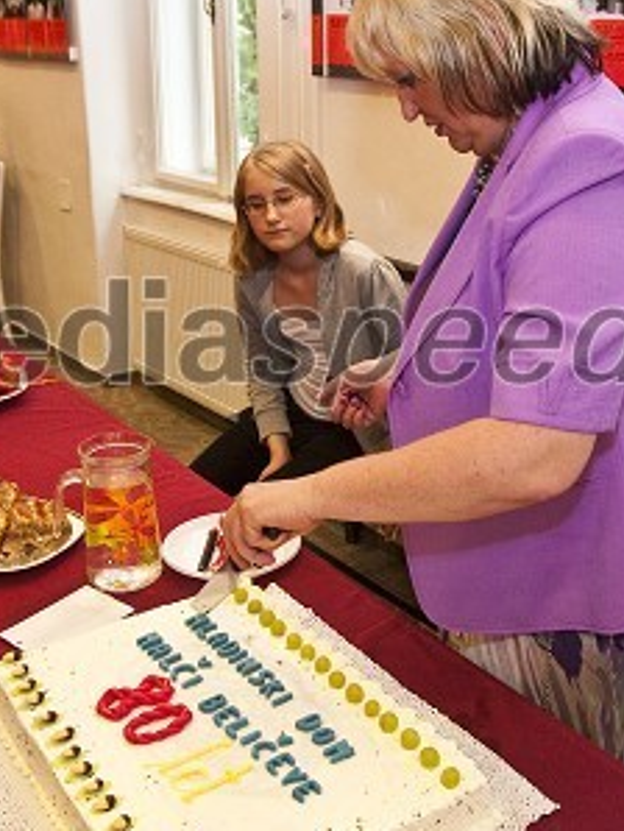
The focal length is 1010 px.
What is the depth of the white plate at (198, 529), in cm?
132.5
